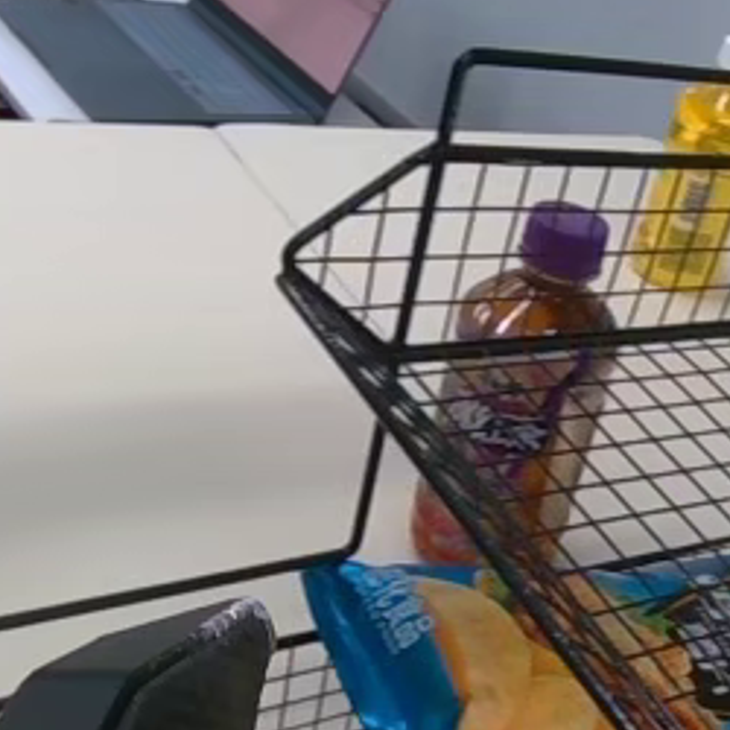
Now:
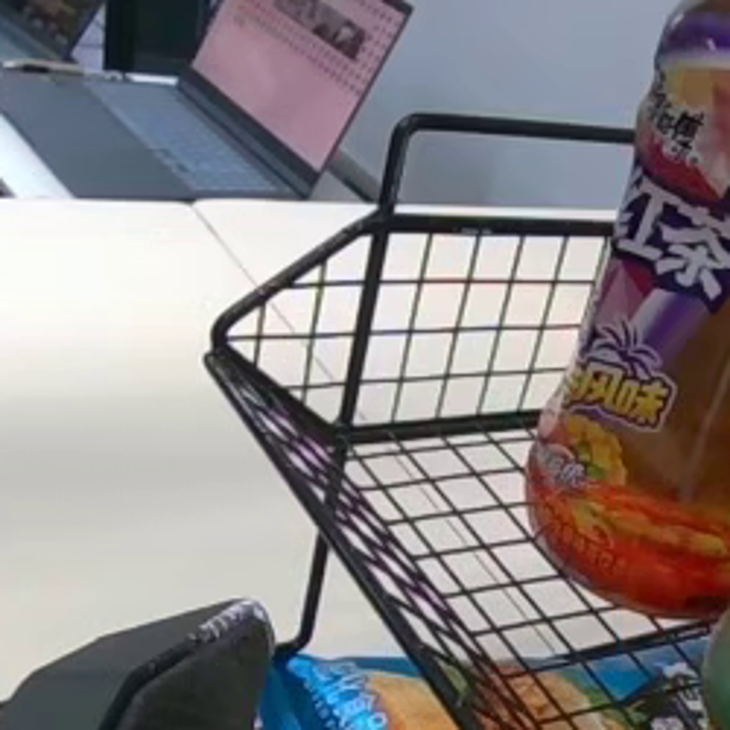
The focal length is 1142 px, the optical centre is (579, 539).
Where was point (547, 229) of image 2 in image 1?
[592, 160]
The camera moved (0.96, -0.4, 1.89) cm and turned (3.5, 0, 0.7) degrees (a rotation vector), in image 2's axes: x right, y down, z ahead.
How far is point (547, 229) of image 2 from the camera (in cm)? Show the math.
Match in image 1: (592, 160)
Lens distortion: small
With the camera's turn undone = (592, 160) rotated by (-3.5, 0, -0.7) degrees = (588, 236)
Shift in x = 588 - 547 = 41 px
Pixels from centre = 588 - 579 = 9 px
Depth = (focal length * move right - pixels from centre * move ahead) / shift = (1142 * 0.96 - 9 * 1.89) / 41 = (1096.32 - 17.01) / 41 = 1079.31 / 41 = 26.3 cm
